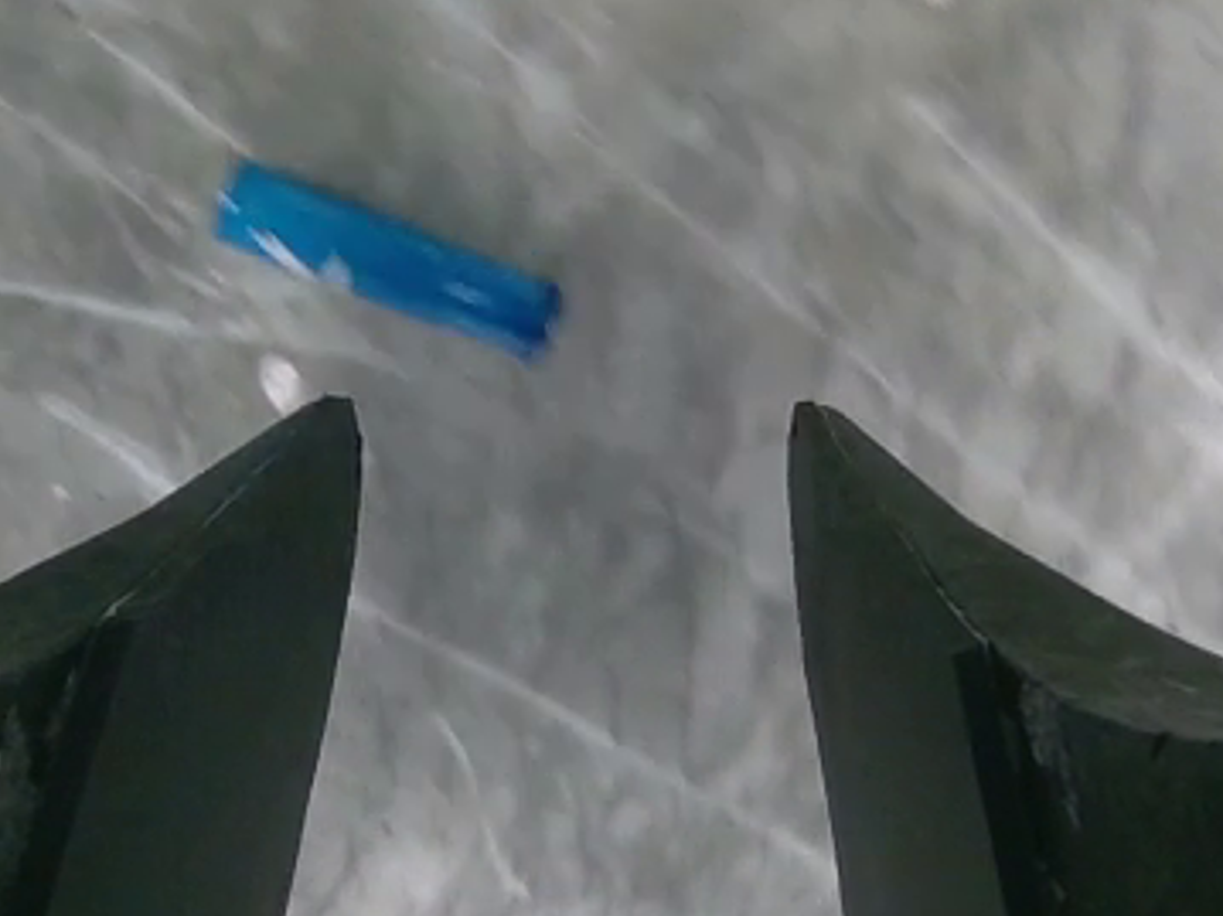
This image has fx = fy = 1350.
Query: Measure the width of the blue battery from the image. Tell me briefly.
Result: In reality, the blue battery is 0.011 meters wide.
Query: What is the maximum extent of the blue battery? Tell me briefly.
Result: In the real world, the longest dimension of the blue battery is about 0.044 meters.
